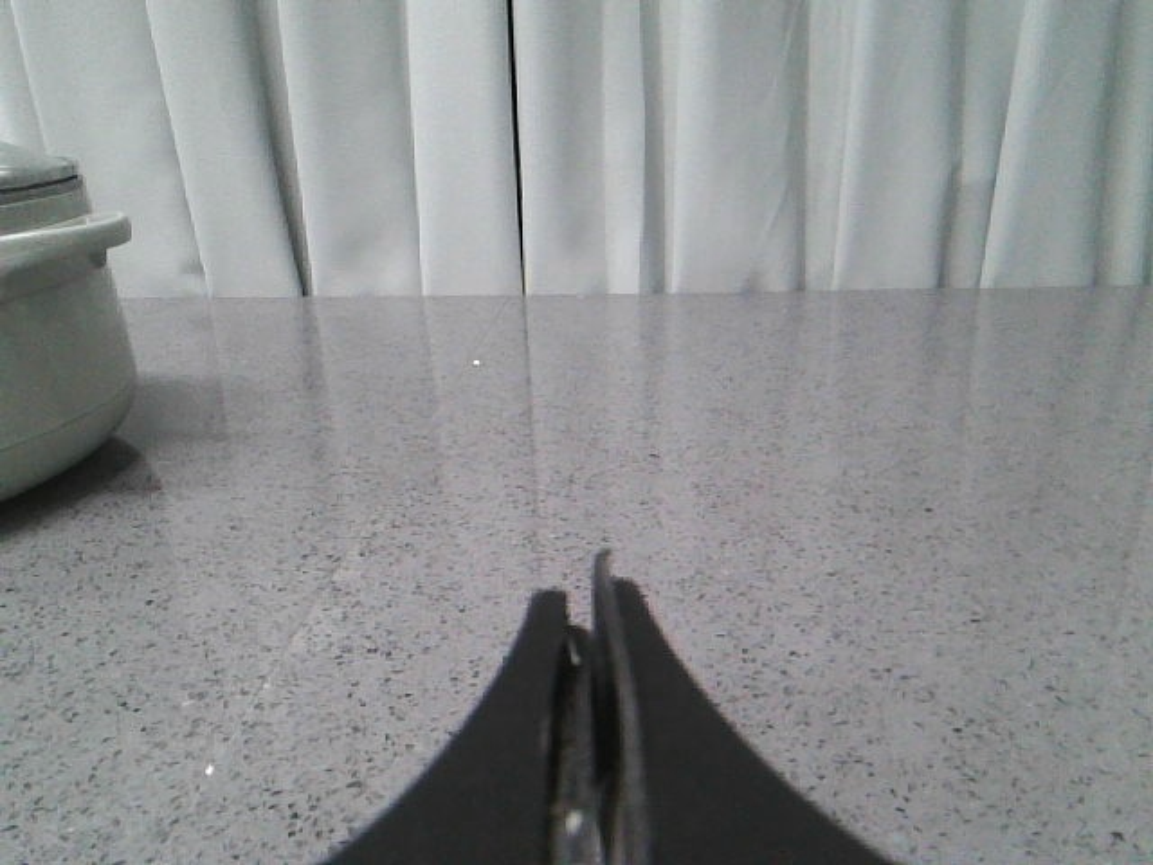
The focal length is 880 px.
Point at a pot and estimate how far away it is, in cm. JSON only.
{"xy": [65, 352], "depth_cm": 39.3}
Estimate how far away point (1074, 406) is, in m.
0.488
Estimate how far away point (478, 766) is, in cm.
7.4
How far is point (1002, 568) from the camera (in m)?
0.332
